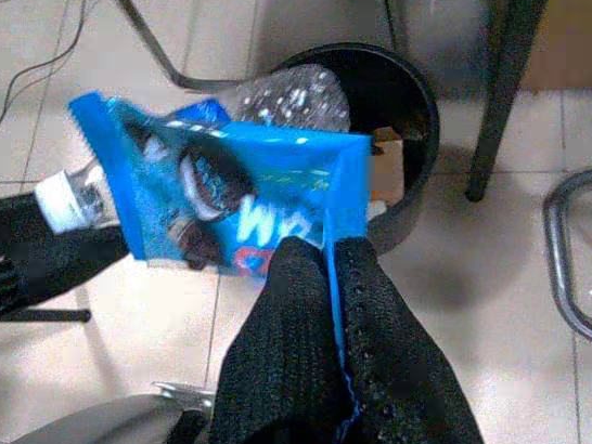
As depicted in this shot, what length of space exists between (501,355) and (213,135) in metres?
0.657

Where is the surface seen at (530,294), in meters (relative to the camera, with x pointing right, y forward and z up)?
(0.353, 0.655, -0.109)

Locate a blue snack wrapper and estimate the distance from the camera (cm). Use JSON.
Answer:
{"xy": [217, 198], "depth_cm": 14.4}

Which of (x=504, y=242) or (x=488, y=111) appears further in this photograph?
(x=504, y=242)

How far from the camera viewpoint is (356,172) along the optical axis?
0.110 m

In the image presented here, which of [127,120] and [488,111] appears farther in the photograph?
[488,111]

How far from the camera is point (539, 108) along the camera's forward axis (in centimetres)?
71.1

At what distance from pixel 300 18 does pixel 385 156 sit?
38.4 centimetres

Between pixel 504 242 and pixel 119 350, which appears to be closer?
pixel 504 242

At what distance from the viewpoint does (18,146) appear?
1.038m

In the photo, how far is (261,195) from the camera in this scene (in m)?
0.133

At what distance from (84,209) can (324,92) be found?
129 mm

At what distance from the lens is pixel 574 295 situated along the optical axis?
0.638 m

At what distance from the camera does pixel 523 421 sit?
621 mm

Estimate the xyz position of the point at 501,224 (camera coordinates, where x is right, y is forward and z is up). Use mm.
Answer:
(325, 690, -5)

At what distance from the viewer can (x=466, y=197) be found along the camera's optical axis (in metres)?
0.713

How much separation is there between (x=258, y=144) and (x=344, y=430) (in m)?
0.079

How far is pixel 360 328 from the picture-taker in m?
0.065
